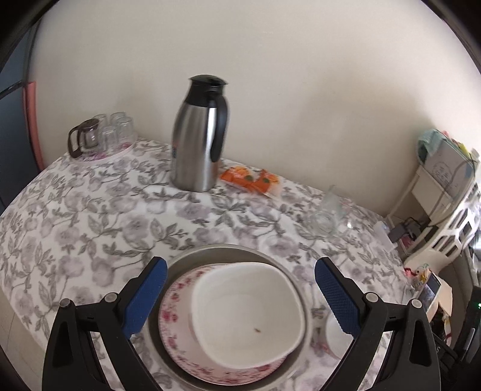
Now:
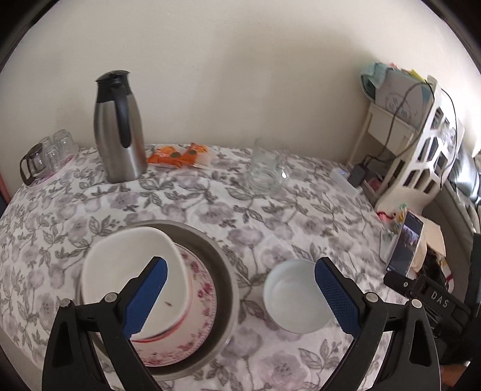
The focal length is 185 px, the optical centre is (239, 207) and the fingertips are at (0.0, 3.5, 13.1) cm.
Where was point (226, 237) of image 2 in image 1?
[292, 272]
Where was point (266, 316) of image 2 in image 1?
[316, 345]
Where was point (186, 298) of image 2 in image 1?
[300, 331]
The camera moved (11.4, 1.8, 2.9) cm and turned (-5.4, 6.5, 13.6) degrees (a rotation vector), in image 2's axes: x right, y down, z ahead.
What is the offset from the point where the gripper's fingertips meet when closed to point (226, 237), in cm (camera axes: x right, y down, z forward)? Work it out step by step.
Same point in image 1: (292, 272)
Lens distortion: too large to triangulate
Depth by eye ≈ 33.9 cm
Right of the camera = (x - centre x) * depth / focal length = (226 - 239) * 33.9 / 185 = -2.4 cm
Down from the camera = (y - centre y) * depth / focal length = (237 - 207) * 33.9 / 185 = 5.5 cm
From the fingertips = (right, down, depth) - fingertips = (-2.4, 5.5, 33.9) - (0.0, 3.5, 13.1) = (-2.4, 2.0, 20.8) cm
Would closing now pinch that exact spot? no
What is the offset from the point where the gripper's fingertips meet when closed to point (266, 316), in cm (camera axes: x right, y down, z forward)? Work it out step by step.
Same point in image 1: (316, 345)
Lens distortion: too large to triangulate
Depth by eye ≈ 24.4 cm
Right of the camera ≈ 4.1 cm
Down from the camera ≈ 16.6 cm
From the fingertips = (right, down, depth) - fingertips = (4.1, 16.6, 24.4) - (0.0, 3.5, 13.1) = (4.1, 13.1, 11.3) cm
Would closing now pinch that exact spot? no
